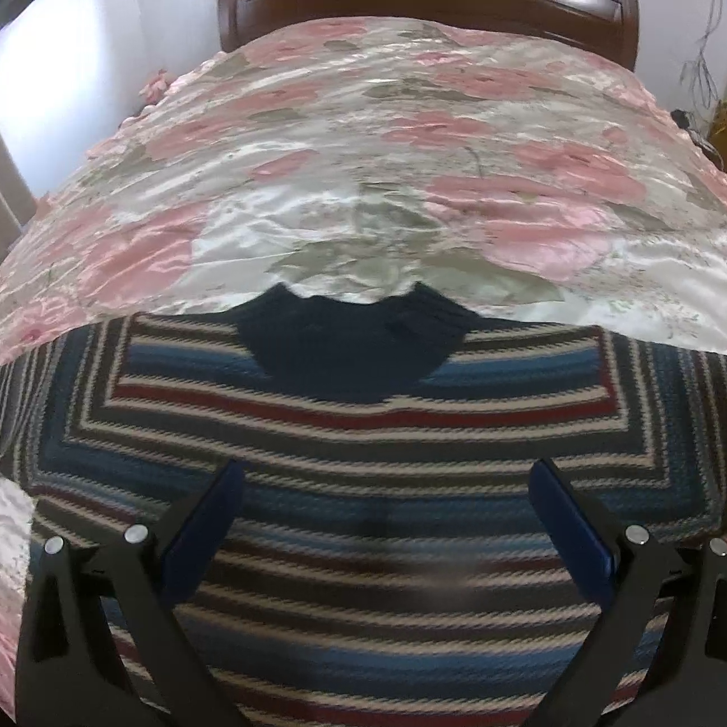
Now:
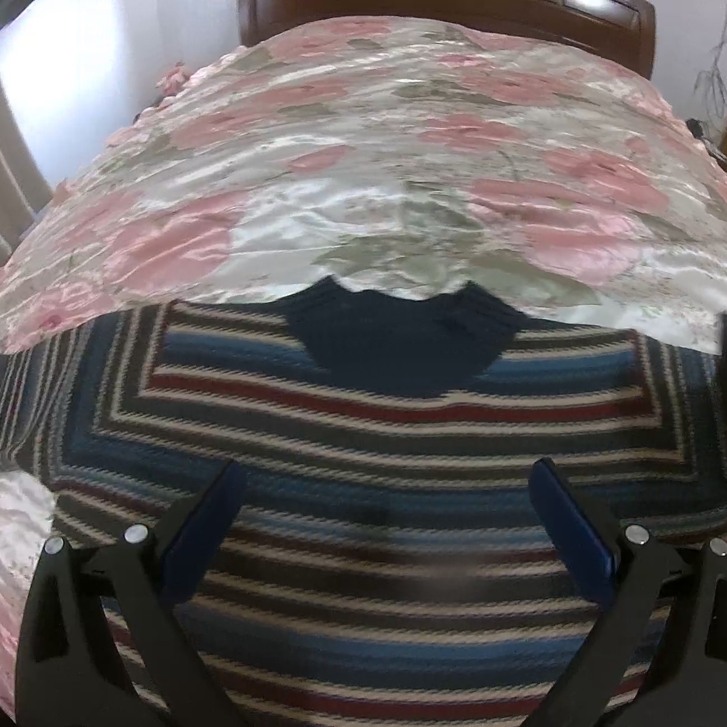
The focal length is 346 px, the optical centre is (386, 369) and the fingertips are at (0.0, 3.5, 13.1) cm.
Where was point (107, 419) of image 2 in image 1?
[76, 428]
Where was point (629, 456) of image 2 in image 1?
[589, 462]
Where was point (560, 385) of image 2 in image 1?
[514, 387]
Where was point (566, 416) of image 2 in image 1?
[520, 420]
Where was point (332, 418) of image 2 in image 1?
[275, 425]
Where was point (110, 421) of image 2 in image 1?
[79, 430]
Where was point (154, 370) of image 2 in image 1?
[119, 381]
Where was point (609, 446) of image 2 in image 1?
[566, 451]
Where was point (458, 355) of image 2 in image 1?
[405, 359]
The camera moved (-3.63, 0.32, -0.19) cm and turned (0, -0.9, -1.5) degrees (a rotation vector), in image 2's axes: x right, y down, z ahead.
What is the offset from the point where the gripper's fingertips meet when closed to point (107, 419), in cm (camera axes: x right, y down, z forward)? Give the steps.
In image 1: (76, 428)
Lens distortion: too large to triangulate
Depth ≈ 20.4 cm
Right of the camera ≈ -22.0 cm
Down from the camera ≈ 4.0 cm
From the fingertips = (right, down, depth) - fingertips = (-22.0, 4.0, 20.4) - (0.0, 3.5, 13.1) = (-22.0, 0.5, 7.3) cm
Between the fingers? no
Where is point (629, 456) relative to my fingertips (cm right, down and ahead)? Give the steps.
In image 1: (589, 462)
Lens distortion: too large to triangulate
Depth ≈ 19.5 cm
Right of the camera ≈ 17.2 cm
Down from the camera ≈ 6.2 cm
From the fingertips = (right, down, depth) - fingertips = (17.2, 6.2, 19.5) - (0.0, 3.5, 13.1) = (17.2, 2.7, 6.4) cm
Between the fingers? no
